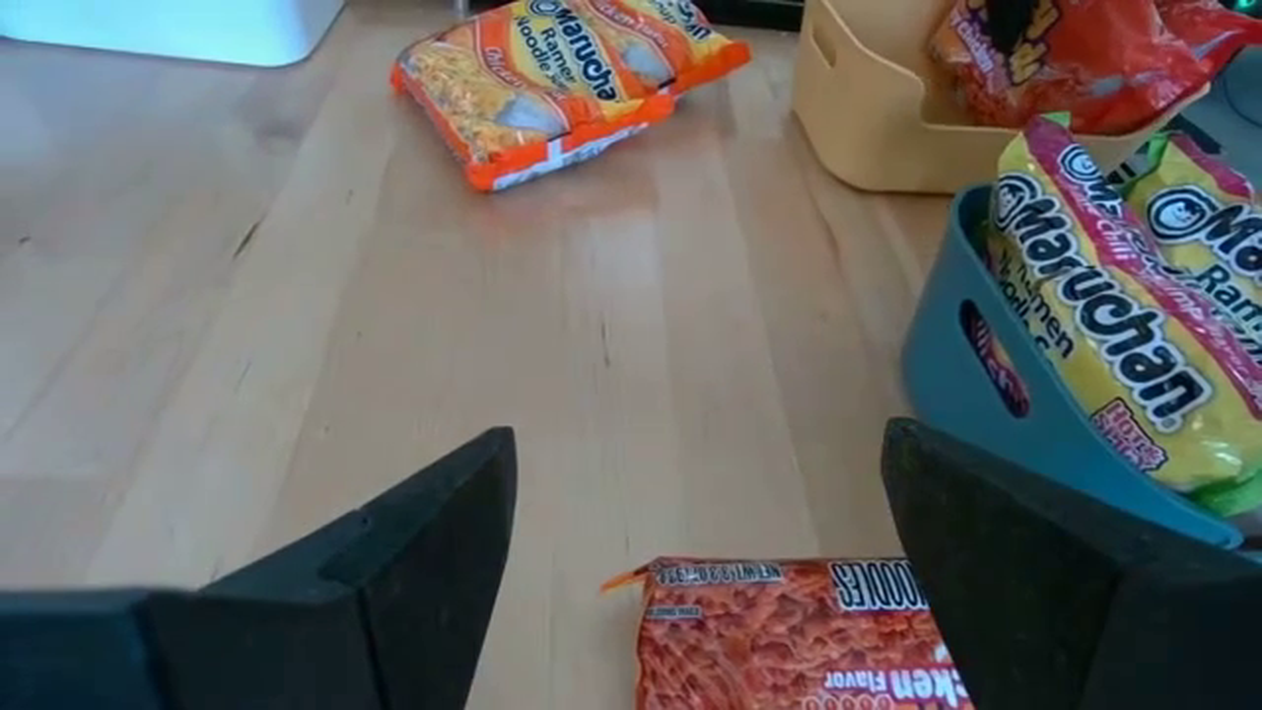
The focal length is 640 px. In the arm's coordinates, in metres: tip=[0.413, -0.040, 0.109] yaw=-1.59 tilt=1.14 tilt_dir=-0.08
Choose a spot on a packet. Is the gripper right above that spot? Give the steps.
Packet: pixel (1097, 66)
Where the gripper would land: (630, 647)
Offset right in the picture ~ 0.254 m
Offset up in the picture ~ 0.298 m
Picture right, in the arm's axes = (cos(yaw), sin(yaw)) = (cos(-1.59), sin(-1.59)) = (-0.019, -1.000)
Picture up, in the arm's axes = (-sin(yaw), cos(yaw)) = (1.000, -0.019)
Move = offset right * picture right + offset up * picture up = 0.254 * (-0.019, -1.000) + 0.298 * (1.000, -0.019) = (0.293, -0.260) m
New position = tip + move = (0.413, -0.040) + (0.293, -0.260) = (0.706, -0.300) m
Length of the move = sqrt(0.293**2 + (-0.260)**2) = 0.392 m
Lined up (within 0.02 m)? 0.392 >= 0.02, so no
